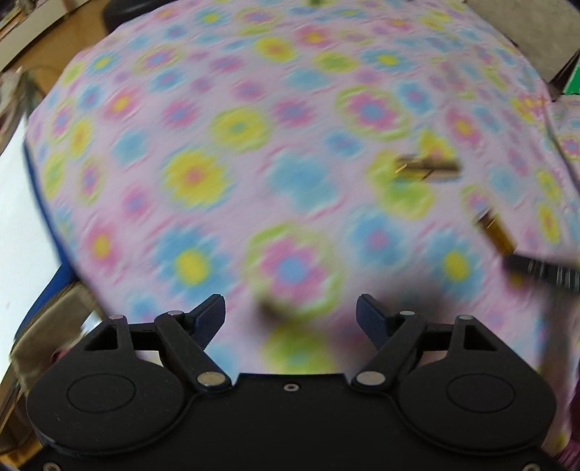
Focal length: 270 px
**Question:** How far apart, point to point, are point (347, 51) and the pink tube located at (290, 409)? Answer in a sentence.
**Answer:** I don't see the pink tube anywhere in the frame.

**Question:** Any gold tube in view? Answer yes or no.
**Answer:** Yes.

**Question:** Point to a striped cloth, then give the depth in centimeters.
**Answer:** This image doesn't seem to have a striped cloth in it.

